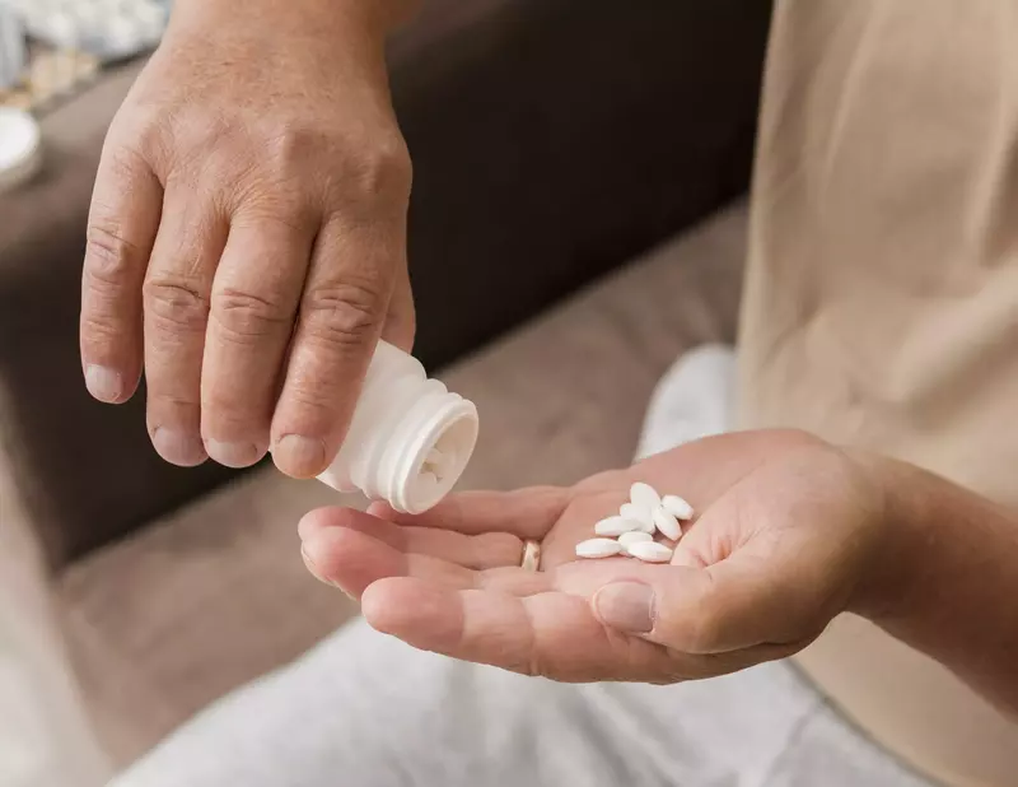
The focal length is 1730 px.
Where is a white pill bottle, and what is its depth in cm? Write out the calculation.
Location: (404, 436)
Edge pixels: (390, 504), (419, 362)
Size in the image = √((419 − 390)² + (504 − 362)²) = 145 px
True size ≈ 4.5 cm
Distance from the camera = focal length × true size / size in the image = 1730 × 4.5 / 145 = 53.7 cm
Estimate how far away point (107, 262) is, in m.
0.527
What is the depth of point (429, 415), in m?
0.528
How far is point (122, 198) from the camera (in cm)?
52.8
